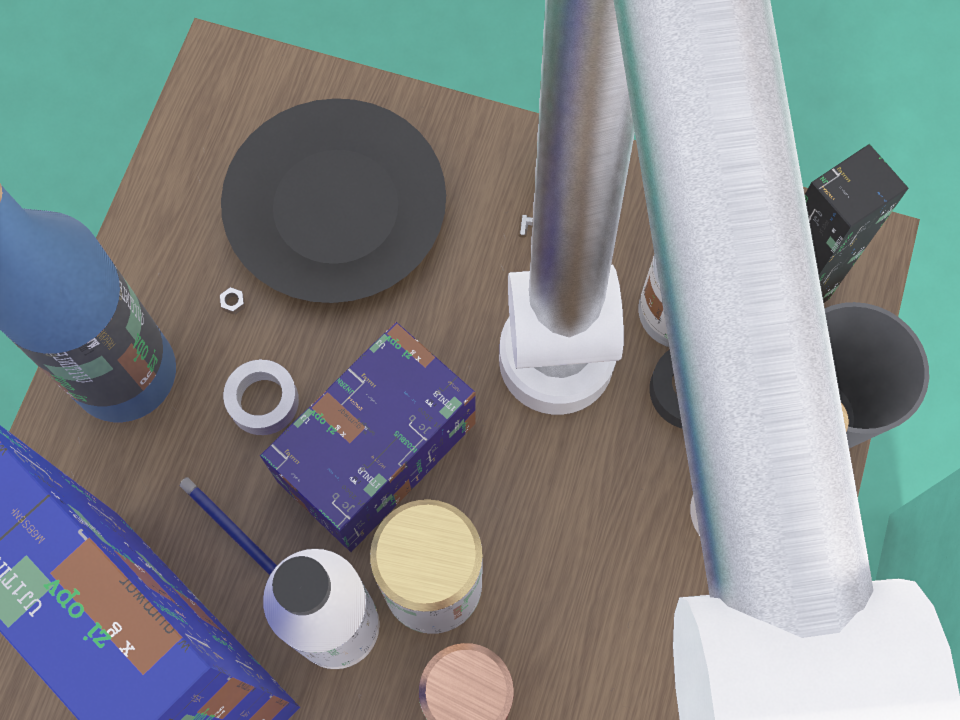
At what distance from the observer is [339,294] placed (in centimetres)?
90.7

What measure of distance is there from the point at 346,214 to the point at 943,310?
44.45 inches

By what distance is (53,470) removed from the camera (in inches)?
27.90

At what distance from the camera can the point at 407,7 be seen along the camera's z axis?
1940 mm

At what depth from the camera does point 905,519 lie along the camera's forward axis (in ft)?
5.26

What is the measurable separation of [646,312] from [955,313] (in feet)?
3.43

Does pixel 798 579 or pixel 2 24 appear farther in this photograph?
pixel 2 24

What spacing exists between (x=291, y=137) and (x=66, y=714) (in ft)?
1.43

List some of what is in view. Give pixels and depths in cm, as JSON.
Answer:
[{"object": "bottle", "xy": [321, 608], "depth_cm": 69.2}, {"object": "can", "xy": [428, 565], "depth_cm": 73.9}]

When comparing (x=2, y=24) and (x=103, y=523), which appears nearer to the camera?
(x=103, y=523)

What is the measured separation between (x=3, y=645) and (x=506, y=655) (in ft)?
1.10

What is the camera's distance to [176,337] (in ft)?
3.00

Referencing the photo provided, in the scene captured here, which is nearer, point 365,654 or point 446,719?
point 446,719

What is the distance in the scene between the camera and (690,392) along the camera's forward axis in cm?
37.5

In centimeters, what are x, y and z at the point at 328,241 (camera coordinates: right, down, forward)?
(-11.2, -8.7, 93.3)

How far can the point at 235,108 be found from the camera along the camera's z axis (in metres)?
0.97

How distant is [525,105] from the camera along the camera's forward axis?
1.89 metres

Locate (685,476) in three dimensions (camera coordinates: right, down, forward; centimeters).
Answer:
(14.3, 8.1, 88.1)
